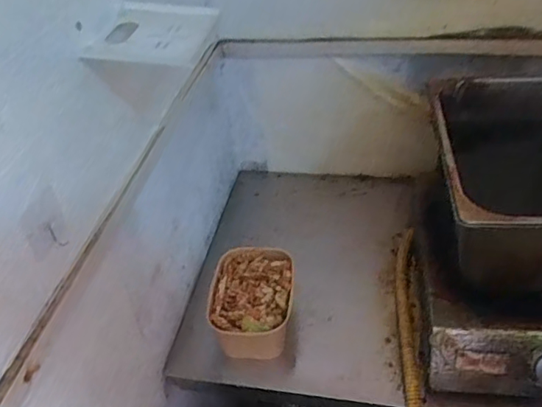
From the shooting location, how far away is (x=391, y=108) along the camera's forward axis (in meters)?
0.951

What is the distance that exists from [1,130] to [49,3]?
0.137 meters

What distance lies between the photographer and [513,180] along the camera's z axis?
2.920 feet

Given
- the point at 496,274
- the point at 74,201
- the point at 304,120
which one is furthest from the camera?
the point at 304,120

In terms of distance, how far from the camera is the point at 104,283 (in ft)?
2.022

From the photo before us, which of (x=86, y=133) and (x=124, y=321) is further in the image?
(x=124, y=321)

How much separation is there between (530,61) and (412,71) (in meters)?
0.183

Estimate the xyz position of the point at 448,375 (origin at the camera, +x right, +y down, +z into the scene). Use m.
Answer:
(0.229, 0.222, 0.711)

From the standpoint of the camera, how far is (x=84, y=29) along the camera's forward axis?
542 millimetres

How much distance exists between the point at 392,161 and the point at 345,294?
0.332 meters

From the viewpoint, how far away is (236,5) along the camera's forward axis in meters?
0.900

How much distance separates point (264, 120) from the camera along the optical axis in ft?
3.328

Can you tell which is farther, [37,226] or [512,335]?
[512,335]

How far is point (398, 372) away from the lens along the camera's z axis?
77.0cm

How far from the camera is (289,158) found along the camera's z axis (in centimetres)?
106.2

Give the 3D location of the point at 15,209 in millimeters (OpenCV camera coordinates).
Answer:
(-220, 5, 472)

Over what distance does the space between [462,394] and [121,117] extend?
0.550 m

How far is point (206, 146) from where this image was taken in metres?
0.955

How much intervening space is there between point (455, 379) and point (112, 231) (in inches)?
18.46

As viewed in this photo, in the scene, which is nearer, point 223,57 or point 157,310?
point 157,310

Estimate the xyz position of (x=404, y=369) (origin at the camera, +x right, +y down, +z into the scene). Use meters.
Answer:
(0.186, 0.232, 0.767)

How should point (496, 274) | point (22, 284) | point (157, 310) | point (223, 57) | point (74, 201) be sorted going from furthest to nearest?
point (223, 57), point (157, 310), point (496, 274), point (74, 201), point (22, 284)

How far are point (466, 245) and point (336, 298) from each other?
0.989 feet
